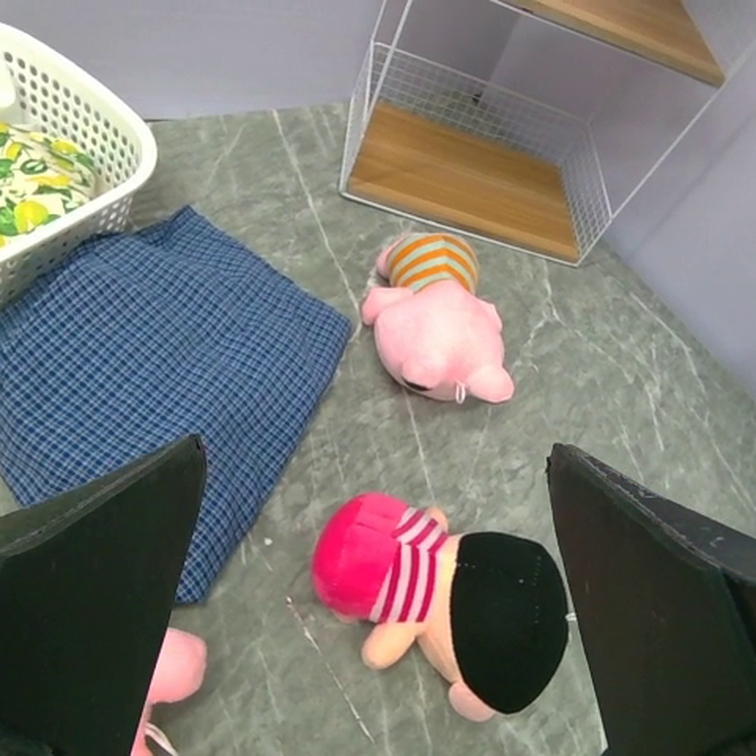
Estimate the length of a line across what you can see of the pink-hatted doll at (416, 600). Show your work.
Real size ≈ 17.0 cm
Opposite edges: (313, 565), (563, 651)
Apparent size = √((563 - 313)² + (651 - 565)²) = 264 px
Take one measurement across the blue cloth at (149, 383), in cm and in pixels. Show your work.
Real size ≈ 22.2 cm
Opposite edges: (16, 301), (284, 466)
Apparent size = √((284 - 16)² + (466 - 301)²) = 315 px
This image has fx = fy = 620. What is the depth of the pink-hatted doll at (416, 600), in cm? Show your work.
Distance = focal length · real size / apparent size = 620 · 17.0 / 264 = 39.9 cm
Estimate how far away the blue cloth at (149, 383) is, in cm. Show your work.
Distance = focal length · real size / apparent size = 620 · 22.2 / 315 = 43.7 cm
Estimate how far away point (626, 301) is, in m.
0.76
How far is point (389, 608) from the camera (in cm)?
38.9
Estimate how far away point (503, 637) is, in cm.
37.6
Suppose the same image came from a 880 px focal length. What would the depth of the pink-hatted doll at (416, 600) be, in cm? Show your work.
Distance = focal length · real size / apparent size = 880 · 17.0 / 264 = 56.7 cm
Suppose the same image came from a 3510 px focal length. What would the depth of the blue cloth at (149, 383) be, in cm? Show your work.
Distance = focal length · real size / apparent size = 3510 · 22.2 / 315 = 247.4 cm
